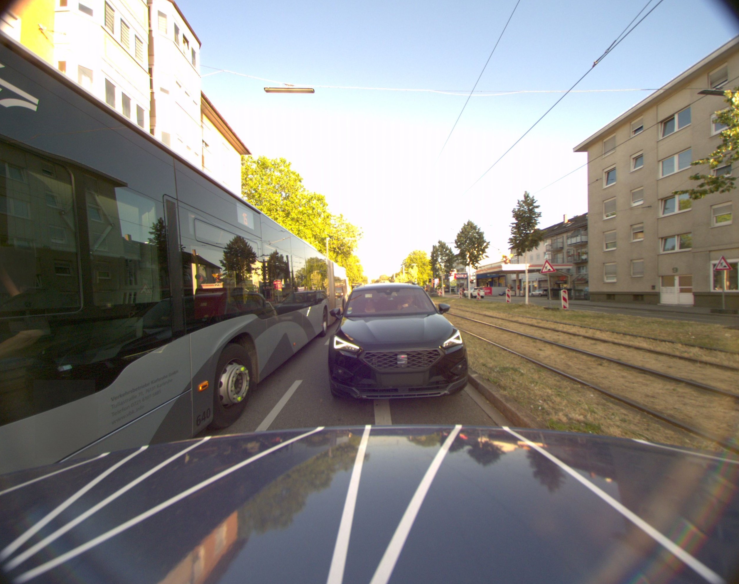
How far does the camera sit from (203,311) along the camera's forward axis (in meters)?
3.01

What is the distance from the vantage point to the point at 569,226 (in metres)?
48.9

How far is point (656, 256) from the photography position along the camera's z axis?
753 inches

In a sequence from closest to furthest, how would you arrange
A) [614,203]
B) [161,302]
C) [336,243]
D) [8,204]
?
1. [8,204]
2. [161,302]
3. [614,203]
4. [336,243]

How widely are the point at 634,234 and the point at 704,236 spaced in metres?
4.60

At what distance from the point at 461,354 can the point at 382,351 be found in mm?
1025

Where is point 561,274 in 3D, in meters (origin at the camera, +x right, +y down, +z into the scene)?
(35.56, -3.14, 49.63)

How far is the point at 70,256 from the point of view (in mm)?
1531

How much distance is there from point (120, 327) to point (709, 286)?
86.9 ft

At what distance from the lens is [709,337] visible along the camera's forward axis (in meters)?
7.58

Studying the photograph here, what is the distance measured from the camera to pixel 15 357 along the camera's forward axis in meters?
1.25

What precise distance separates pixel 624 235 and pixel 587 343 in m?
20.9

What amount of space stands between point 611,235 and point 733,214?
25.2ft

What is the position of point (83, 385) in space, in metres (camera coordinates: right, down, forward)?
(-1.71, 0.56, 1.59)

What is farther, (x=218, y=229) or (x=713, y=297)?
(x=713, y=297)

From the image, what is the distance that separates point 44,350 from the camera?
1374 mm

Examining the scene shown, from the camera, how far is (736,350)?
245 inches

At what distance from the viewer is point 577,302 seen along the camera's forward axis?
24731 mm

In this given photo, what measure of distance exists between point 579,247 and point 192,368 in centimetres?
5729

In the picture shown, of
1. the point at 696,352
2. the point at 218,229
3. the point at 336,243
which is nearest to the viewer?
the point at 218,229

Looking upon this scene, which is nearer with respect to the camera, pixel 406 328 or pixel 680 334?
pixel 406 328

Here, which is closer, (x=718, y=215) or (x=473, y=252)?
(x=718, y=215)

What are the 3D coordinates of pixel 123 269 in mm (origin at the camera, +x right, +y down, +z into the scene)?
(-1731, -156, 1871)
